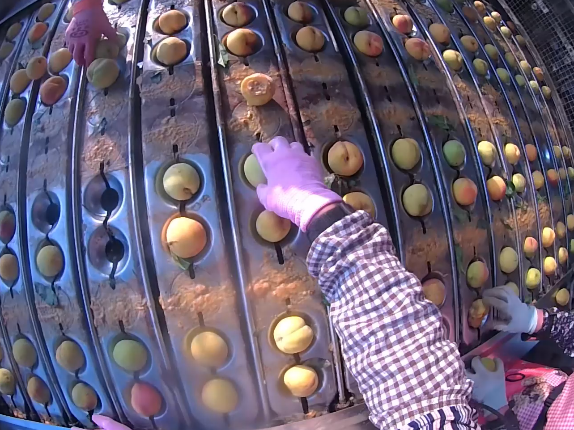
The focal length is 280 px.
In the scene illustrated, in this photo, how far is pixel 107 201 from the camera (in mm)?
603

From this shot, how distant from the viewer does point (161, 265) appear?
402mm

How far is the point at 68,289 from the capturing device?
1.174 ft

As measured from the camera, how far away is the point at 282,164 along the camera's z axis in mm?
355

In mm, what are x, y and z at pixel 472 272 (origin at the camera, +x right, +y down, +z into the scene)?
(402, 118, 486)

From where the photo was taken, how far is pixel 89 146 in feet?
1.31

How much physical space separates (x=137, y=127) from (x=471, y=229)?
69.4cm

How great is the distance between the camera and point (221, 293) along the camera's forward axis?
0.41 m

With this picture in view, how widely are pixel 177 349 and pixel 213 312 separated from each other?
9.4 centimetres

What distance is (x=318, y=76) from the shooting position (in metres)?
0.48

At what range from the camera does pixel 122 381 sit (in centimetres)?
35.3

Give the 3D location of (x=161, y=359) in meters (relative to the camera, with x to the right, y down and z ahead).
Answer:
(-0.207, 0.240, 0.377)

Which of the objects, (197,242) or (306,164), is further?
(197,242)

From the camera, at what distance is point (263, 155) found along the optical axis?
0.39 meters

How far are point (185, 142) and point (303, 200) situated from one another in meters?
0.24

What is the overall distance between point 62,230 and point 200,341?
1.035ft

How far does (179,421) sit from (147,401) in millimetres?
70

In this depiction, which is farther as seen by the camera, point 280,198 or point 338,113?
point 338,113

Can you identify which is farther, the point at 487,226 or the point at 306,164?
the point at 487,226

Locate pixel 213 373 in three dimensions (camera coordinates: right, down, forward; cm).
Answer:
(-11.8, 26.1, 38.5)

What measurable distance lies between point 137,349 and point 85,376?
0.15 meters
